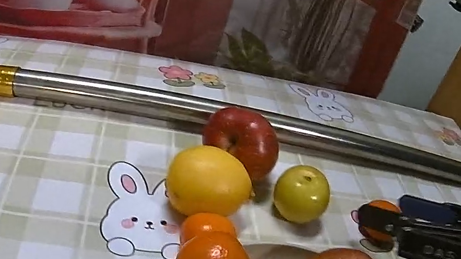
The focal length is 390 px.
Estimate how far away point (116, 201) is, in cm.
28.8
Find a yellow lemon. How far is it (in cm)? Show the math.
Position in the image: (208, 180)
Endpoints: (165, 181), (250, 180)
Size in pixels = sqrt((250 - 165)^2 + (181 - 180)^2) = 85 px
Actual size: about 6.1 cm
Depth = focal length * actual size / size in pixels = 390 * 6.1 / 85 = 28.0 cm
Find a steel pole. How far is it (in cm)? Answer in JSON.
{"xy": [168, 101], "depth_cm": 36.4}
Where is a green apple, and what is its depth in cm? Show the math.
Position in the image: (302, 193)
Endpoints: (289, 222), (314, 167)
Size in pixels = sqrt((314 - 289)^2 + (222 - 167)^2) = 60 px
Actual size: about 4.9 cm
Depth = focal length * actual size / size in pixels = 390 * 4.9 / 60 = 31.9 cm
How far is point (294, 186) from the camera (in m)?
0.30
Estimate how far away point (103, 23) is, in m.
0.62
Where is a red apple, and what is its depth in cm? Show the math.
Position in the image: (241, 140)
Endpoints: (212, 113), (276, 163)
Size in pixels = sqrt((276 - 212)^2 + (163 - 113)^2) = 81 px
Actual size: about 6.6 cm
Depth = focal length * actual size / size in pixels = 390 * 6.6 / 81 = 31.8 cm
